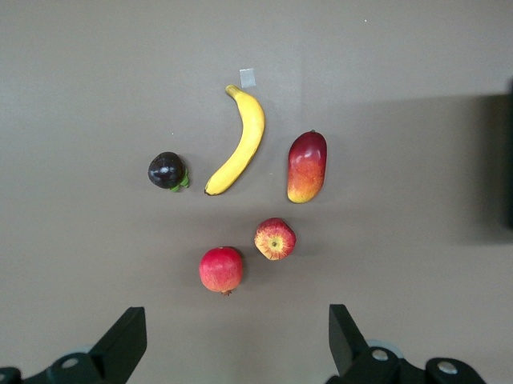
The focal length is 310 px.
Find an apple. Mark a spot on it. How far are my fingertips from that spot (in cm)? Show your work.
Where the fingertips would meet: pixel (239, 312), depth ≈ 16.4 cm
Apple: pixel (275, 238), depth ≈ 51.4 cm
Forward = object depth - fingertip depth = 51.4 - 16.4 = 35.0 cm
Right of the fingertips ≈ 3.7 cm
Down from the fingertips ≈ 0.8 cm
Total distance = sqrt(forward^2 + right^2 + down^2) = sqrt(35.0^2 + 3.7^2 + 0.8^2) = 35.2 cm
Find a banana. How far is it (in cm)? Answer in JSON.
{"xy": [225, 176], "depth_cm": 52.1}
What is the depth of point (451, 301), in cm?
58.8
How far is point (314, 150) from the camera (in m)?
0.492
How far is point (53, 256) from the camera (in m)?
0.594
